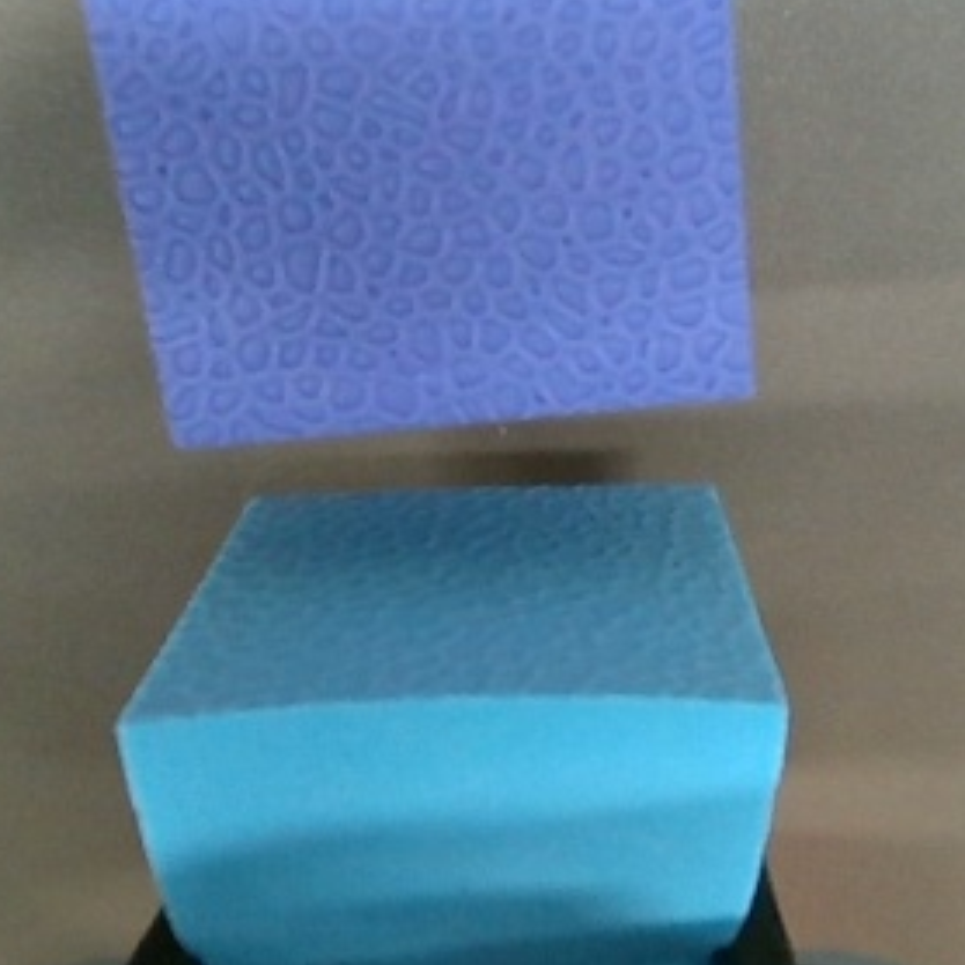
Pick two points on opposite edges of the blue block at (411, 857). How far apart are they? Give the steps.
Real size ≈ 5.7 cm
Opposite edges: (150, 857), (761, 857)
Size in the image = 761 - 150 = 611 px
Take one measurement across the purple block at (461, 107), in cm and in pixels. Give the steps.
Real size ≈ 5.8 cm
Opposite edges: (114, 144), (735, 79)
Size in the image = sqrt((735 - 114)^2 + (144 - 79)^2) = 624 px
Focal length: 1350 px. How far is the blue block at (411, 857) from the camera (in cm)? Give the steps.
Depth = focal length * real size / size in the image = 1350 * 5.7 / 611 = 12.6 cm
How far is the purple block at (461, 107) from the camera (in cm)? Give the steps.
Depth = focal length * real size / size in the image = 1350 * 5.8 / 624 = 12.5 cm
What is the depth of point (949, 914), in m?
0.23
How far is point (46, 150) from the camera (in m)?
0.19
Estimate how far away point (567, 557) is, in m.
0.15
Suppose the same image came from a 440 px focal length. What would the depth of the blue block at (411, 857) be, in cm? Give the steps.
Depth = focal length * real size / size in the image = 440 * 5.7 / 611 = 4.1 cm
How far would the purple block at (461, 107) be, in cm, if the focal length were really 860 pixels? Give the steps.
Depth = focal length * real size / size in the image = 860 * 5.8 / 624 = 8.0 cm
